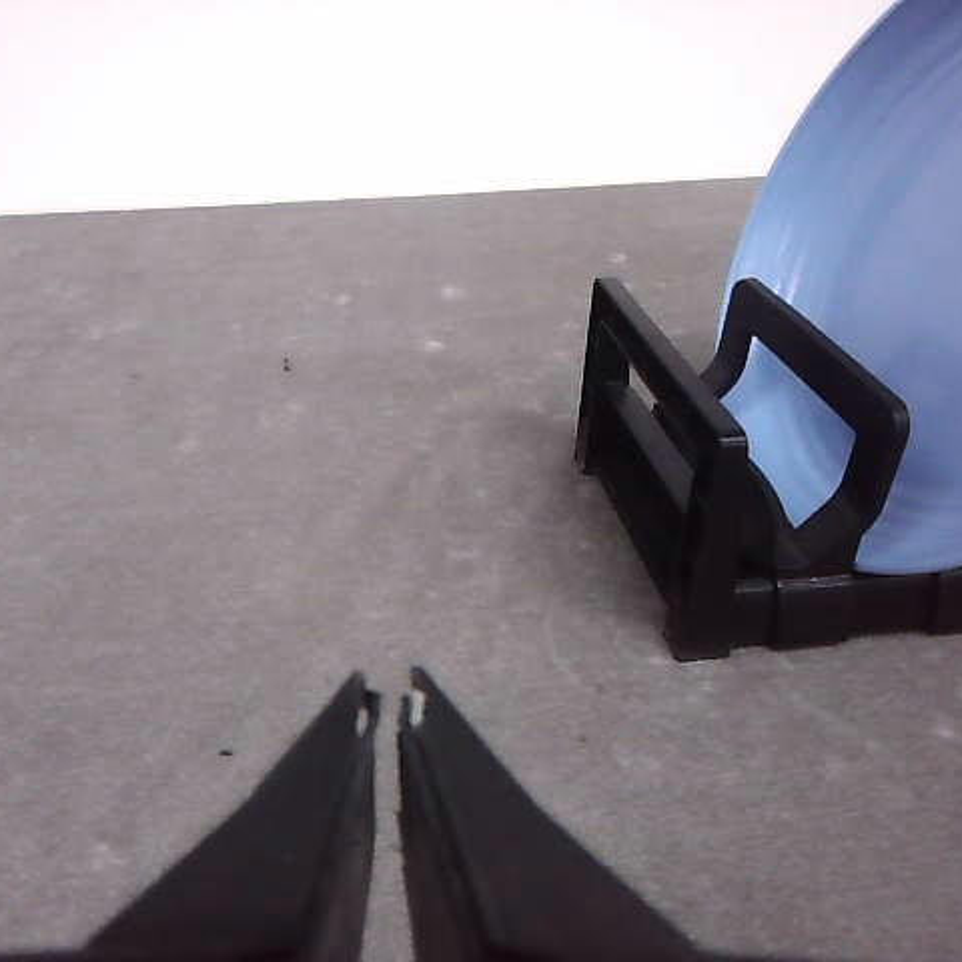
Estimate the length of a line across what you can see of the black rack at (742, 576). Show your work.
Real size: about 12.3 cm
Edges: (765, 288), (803, 646)
Size in the image = sqrt((803 - 765)^2 + (646 - 288)^2) = 360 px
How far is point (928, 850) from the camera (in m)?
0.224
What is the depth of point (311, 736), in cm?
10.3
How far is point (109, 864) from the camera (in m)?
0.229
